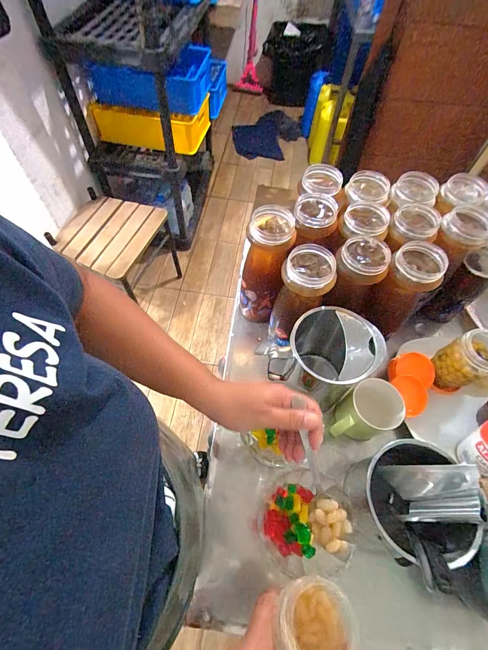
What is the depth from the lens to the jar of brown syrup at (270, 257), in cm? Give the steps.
Edge pixels: (280, 206), (245, 318)
True size across the view ≈ 22.2 cm
Apparent size = √((280 − 245)² + (318 − 206)²) = 117 px
Focal length ≈ 310 px
Depth = focal length × true size / apparent size = 310 × 22.2 / 117 = 58.8 cm
